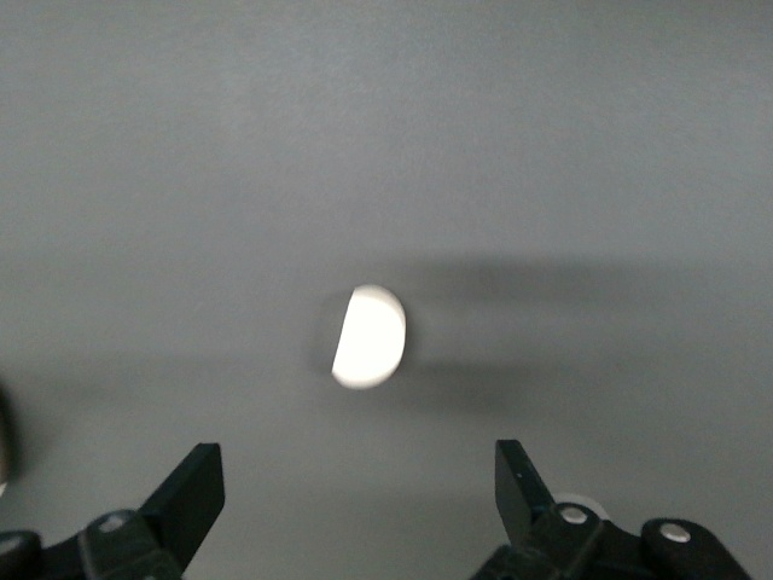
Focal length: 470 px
Say how far the tool tip is from the small off-white rounded bun seen at x=371, y=344. Answer in cm. Answer in JSON.
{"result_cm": 14.5}
